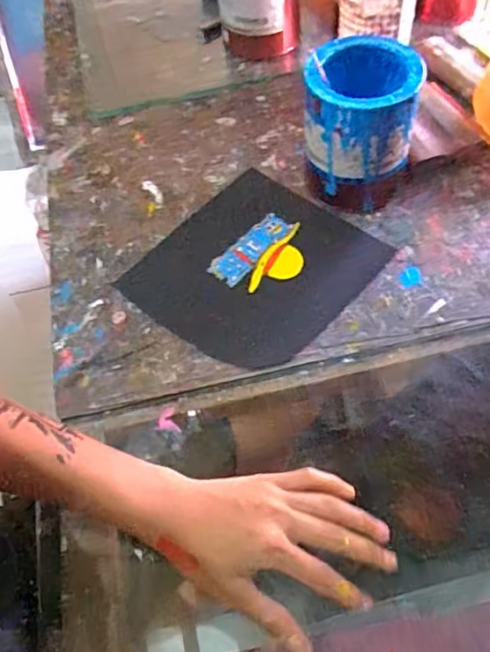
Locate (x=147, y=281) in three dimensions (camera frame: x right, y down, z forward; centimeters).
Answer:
(-10.0, -4.6, 58.0)

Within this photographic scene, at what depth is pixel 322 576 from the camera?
0.390 meters

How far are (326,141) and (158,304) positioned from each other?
231 millimetres

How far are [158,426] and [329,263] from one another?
0.235 m

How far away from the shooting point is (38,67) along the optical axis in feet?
4.719

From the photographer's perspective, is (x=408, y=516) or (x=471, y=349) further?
(x=471, y=349)

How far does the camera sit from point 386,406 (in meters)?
0.501

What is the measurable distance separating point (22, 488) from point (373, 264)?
1.254ft

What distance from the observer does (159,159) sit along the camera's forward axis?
67.9 cm

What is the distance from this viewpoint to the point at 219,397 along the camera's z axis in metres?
0.514

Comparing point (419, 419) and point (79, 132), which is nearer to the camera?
point (419, 419)

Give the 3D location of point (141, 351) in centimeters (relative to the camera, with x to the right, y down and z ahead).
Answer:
(-9.9, 2.5, 54.0)

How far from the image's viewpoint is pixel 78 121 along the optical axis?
722mm

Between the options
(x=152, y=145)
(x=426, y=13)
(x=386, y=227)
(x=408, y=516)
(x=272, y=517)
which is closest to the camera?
(x=272, y=517)

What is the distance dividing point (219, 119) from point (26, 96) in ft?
3.233

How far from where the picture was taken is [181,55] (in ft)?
2.743

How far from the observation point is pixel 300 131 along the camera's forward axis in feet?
2.223

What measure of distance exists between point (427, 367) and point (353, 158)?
214 millimetres

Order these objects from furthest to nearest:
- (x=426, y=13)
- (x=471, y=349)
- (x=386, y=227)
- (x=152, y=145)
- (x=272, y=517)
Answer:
(x=426, y=13), (x=152, y=145), (x=386, y=227), (x=471, y=349), (x=272, y=517)

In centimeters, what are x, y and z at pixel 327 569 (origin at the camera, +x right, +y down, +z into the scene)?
(5.7, 16.9, 39.2)

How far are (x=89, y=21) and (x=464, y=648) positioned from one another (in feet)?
3.110

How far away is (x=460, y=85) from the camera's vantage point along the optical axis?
2.389 feet

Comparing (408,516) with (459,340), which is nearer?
(408,516)
